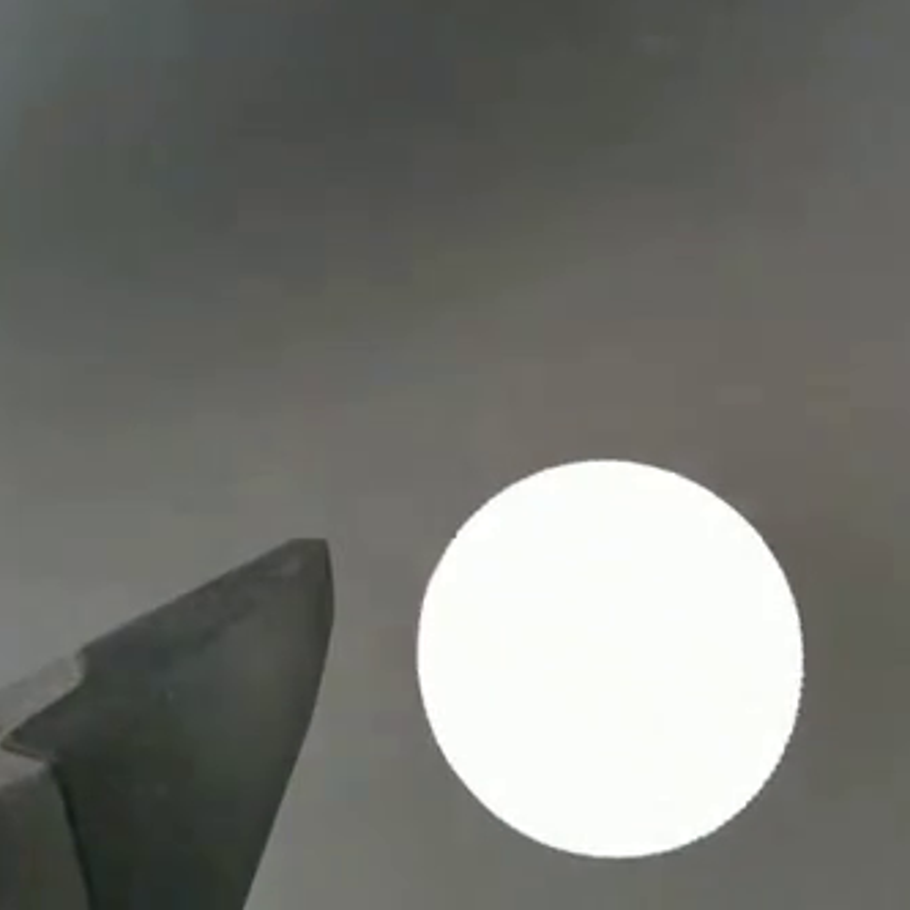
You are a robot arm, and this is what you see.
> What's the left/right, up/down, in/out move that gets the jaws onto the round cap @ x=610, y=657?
0.3 cm left / 0.5 cm down / 1.0 cm back
